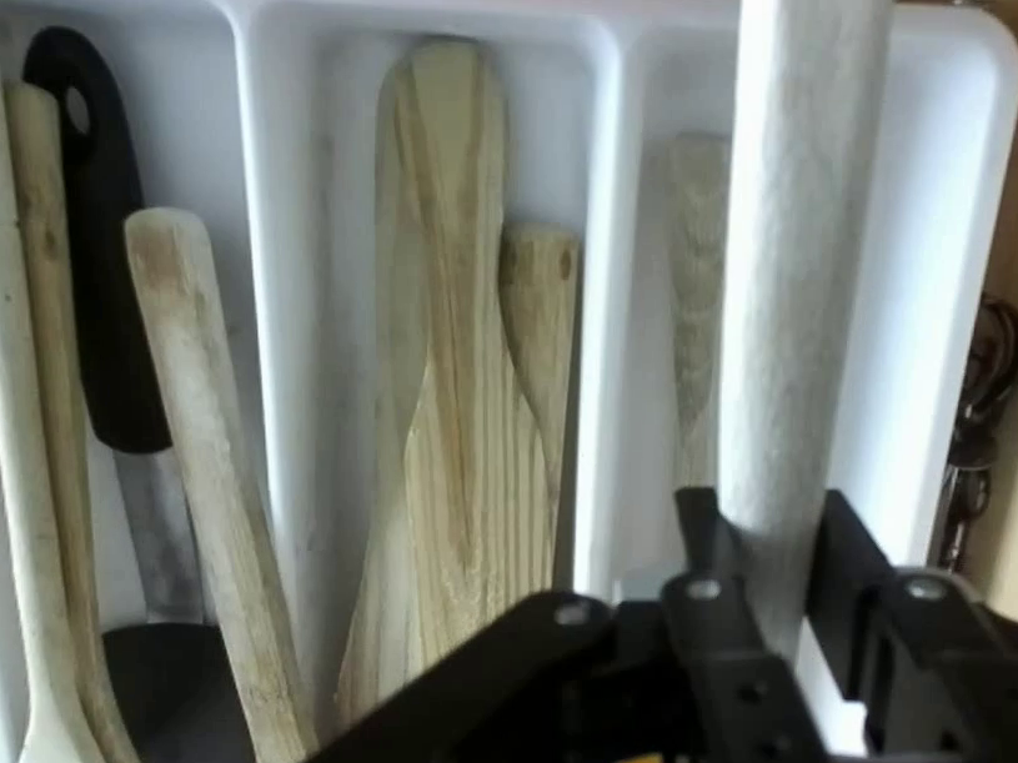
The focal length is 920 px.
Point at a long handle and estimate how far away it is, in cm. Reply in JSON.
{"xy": [812, 41], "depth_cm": 12.1}
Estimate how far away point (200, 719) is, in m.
0.304
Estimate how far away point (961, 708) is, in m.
0.095
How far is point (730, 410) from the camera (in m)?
0.149
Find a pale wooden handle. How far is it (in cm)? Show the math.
Position in the image: (168, 241)
Opposite edges: (189, 500), (257, 486)
Apparent size = √((257 − 189)² + (500 − 486)²) = 69 px
Physical size ≈ 2.0 cm
Depth = focal length × physical size / apparent size = 920 × 2.0 / 69 = 26.7 cm
